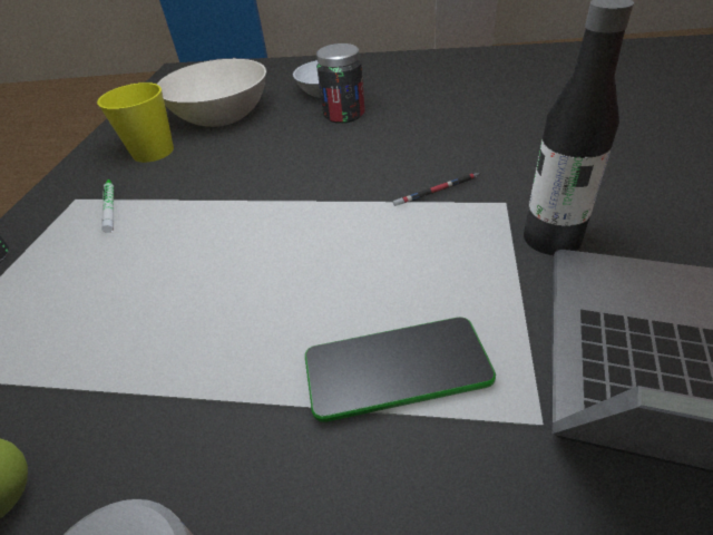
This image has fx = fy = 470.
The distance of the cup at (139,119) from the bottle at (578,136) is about 570 millimeters.
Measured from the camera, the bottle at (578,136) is 406 millimeters away.
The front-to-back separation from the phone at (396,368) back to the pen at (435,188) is 193 millimeters.
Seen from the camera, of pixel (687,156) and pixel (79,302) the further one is pixel (687,156).
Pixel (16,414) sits 406 millimeters from the camera.
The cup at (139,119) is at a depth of 668 millimeters.
